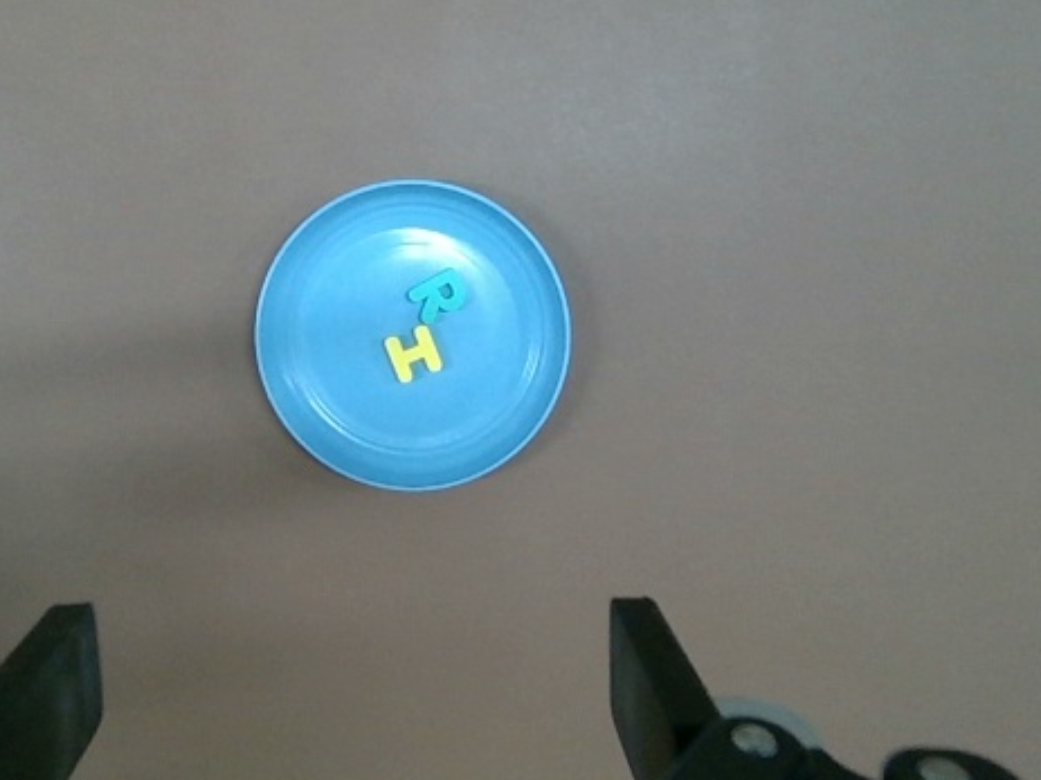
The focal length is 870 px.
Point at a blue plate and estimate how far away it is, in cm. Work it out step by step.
Pixel: (412, 324)
Endpoints: (257, 334), (569, 334)
Apparent size = 569 − 257 = 312 px
Actual size ≈ 19.7 cm
Distance = focal length × actual size / apparent size = 870 × 19.7 / 312 = 54.9 cm
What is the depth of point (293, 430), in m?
0.553
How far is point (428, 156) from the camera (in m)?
0.558
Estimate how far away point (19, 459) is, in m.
0.588
